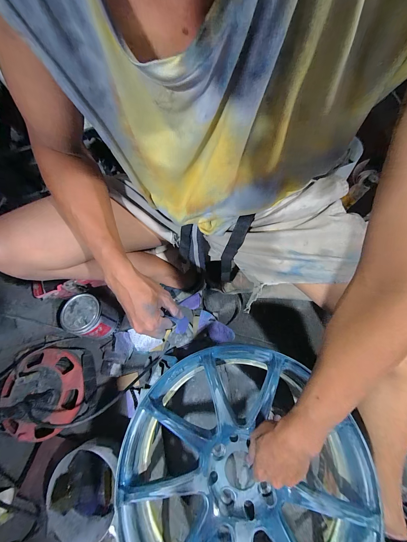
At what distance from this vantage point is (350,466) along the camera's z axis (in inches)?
14.74

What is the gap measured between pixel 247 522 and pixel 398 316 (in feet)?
1.369

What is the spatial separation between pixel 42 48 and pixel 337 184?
42.1 cm

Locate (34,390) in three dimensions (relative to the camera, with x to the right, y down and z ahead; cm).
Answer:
(-40.4, 28.8, 50.9)

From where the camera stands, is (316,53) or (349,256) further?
(349,256)

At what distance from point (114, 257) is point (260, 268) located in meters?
0.271

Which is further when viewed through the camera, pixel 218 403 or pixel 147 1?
pixel 218 403

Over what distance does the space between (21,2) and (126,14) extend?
0.249 ft

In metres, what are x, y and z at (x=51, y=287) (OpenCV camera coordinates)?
(-0.424, 0.047, 0.592)

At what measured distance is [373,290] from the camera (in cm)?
21.5

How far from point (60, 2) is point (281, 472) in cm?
55.8

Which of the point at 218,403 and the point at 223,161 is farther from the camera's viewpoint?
the point at 218,403

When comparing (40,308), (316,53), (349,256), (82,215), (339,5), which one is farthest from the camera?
(40,308)

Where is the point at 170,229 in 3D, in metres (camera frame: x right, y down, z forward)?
(-0.068, -0.086, 0.435)

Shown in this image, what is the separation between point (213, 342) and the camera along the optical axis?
609 mm

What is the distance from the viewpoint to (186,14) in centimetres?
15.8

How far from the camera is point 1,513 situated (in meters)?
0.488

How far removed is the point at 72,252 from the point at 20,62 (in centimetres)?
24.2

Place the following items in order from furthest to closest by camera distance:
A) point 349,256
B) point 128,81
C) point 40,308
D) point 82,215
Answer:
point 40,308 → point 349,256 → point 82,215 → point 128,81

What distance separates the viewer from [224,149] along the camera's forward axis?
0.221 meters

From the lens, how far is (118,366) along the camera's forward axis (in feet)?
1.964

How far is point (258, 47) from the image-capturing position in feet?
0.500

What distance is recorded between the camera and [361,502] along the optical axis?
351 millimetres
